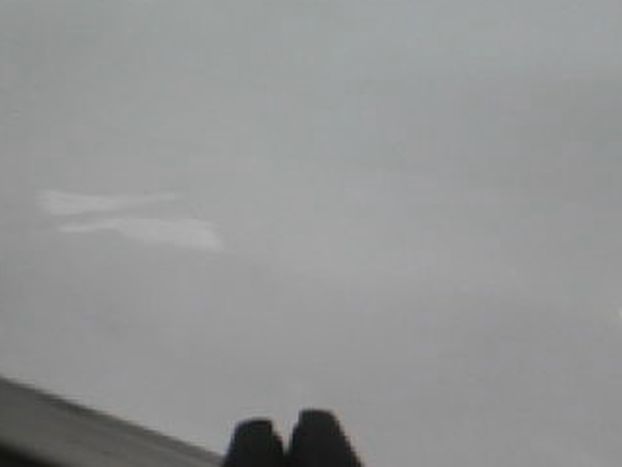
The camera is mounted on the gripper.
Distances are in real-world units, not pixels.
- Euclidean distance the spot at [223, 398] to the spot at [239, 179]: 6.2cm
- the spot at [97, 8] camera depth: 28.1cm
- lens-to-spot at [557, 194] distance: 22.9cm
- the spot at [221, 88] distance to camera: 26.5cm
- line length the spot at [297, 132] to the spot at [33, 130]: 8.9cm
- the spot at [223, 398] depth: 26.6cm
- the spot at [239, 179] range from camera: 26.3cm
